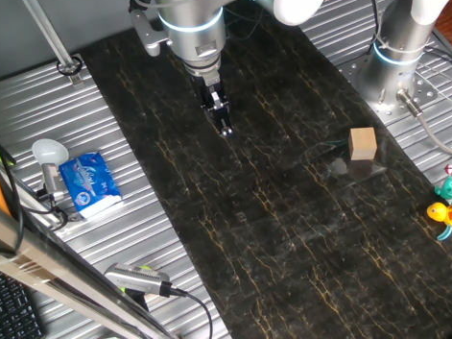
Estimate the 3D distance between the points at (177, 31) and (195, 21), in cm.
4.6
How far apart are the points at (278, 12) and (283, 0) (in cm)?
2.4
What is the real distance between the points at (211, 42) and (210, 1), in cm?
8.0
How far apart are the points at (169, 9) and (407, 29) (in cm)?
55.9
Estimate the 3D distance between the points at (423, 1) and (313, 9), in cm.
34.7
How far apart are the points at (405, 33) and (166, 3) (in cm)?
57.0
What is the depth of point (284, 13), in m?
0.63
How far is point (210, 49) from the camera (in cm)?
73.2
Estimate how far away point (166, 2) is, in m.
0.64
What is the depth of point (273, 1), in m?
0.62
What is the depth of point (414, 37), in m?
1.00
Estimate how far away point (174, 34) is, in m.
0.70
